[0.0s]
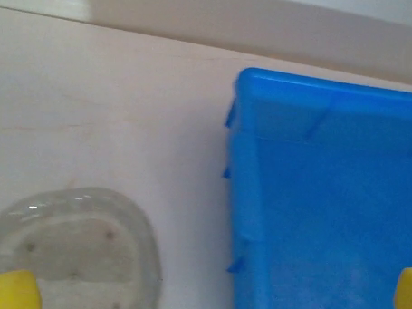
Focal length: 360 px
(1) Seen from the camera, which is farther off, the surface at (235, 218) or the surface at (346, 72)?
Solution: the surface at (346, 72)
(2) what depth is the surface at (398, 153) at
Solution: 17.4 inches
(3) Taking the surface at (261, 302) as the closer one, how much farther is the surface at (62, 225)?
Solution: 3.8 inches
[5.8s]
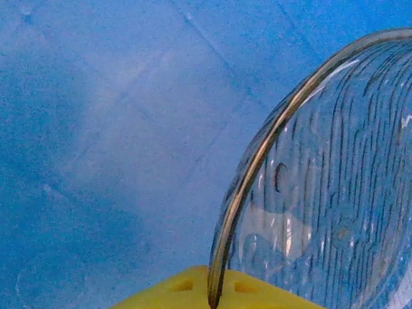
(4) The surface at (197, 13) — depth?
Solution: 4.9 inches
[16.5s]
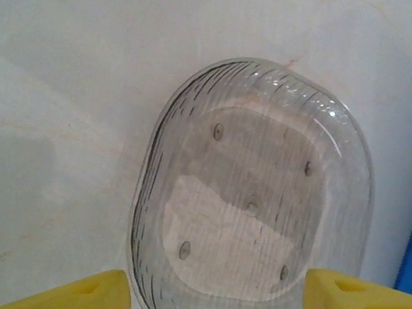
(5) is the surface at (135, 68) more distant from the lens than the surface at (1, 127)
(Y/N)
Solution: Y
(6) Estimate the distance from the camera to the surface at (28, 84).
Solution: 5.8 inches
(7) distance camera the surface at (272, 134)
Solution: 8.1 inches
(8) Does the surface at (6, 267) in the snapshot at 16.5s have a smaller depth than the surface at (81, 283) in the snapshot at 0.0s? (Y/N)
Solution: Y
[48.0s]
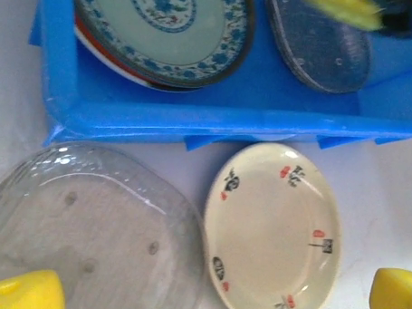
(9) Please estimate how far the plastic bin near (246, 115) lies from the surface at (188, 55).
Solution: 3.9 inches
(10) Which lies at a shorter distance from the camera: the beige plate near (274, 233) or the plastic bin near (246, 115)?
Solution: the plastic bin
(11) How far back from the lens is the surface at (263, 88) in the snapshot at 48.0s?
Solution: 13.0 inches
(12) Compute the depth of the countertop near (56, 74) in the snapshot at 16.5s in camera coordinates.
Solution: 6.0 inches
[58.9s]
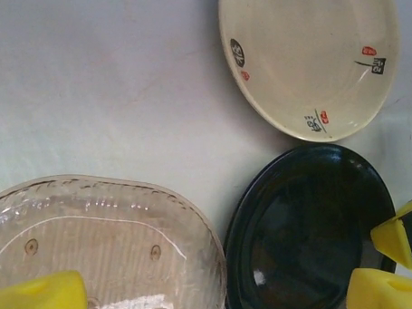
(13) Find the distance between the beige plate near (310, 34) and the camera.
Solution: 9.8 inches
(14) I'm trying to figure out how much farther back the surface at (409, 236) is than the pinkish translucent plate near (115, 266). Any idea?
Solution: 1.3 inches
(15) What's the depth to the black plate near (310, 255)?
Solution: 9.6 inches
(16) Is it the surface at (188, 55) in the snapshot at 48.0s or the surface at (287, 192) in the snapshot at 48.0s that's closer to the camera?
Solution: the surface at (188, 55) in the snapshot at 48.0s
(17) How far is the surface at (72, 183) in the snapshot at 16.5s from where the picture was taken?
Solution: 6.1 inches
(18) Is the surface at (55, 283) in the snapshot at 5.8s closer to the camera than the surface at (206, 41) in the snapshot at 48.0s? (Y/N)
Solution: Y
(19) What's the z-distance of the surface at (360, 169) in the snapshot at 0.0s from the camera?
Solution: 16.5 inches
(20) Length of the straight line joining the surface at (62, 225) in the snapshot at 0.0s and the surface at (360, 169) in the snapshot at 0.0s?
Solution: 13.0 inches
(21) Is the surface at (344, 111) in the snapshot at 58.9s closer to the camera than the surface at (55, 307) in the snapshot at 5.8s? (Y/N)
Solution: N
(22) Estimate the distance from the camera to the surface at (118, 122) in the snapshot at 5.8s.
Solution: 4.6 inches
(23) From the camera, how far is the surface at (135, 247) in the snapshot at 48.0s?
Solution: 9.6 inches
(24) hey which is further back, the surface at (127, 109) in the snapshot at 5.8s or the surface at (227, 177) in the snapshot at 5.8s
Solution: the surface at (227, 177) in the snapshot at 5.8s
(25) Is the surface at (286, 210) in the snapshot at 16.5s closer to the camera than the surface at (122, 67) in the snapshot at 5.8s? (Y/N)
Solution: N
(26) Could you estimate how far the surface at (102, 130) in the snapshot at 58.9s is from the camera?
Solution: 7.6 inches
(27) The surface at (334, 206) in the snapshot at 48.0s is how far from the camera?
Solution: 13.4 inches
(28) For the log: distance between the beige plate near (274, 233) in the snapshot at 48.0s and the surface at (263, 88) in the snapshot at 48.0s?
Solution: 5.2 inches
